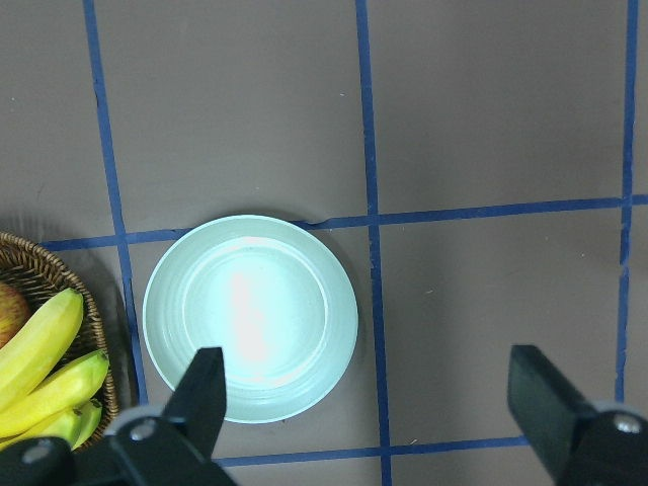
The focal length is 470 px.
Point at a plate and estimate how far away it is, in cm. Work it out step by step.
Position in the image: (248, 286)
Edges: (158, 264), (345, 370)
Size in pixels = sqrt((345 - 158)^2 + (370 - 264)^2) = 215 px
Real size: about 19.6 cm
Distance = focal length * real size / size in pixels = 470 * 19.6 / 215 = 42.8 cm
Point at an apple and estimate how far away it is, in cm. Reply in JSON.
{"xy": [14, 309], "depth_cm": 40.4}
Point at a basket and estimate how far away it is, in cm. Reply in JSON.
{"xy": [30, 268], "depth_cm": 43.6}
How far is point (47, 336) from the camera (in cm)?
38.6
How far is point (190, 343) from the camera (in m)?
0.450
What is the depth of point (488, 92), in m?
0.426
